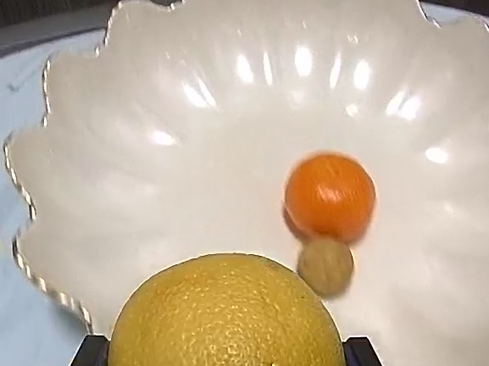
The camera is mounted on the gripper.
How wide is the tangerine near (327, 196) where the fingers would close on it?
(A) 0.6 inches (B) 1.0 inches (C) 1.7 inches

C

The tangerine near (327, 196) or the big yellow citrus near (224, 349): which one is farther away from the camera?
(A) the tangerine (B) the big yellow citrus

A

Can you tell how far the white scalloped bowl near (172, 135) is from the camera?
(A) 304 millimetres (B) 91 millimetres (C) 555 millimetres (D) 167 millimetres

A

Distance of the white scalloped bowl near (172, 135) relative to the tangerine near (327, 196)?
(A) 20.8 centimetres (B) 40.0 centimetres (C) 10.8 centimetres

C

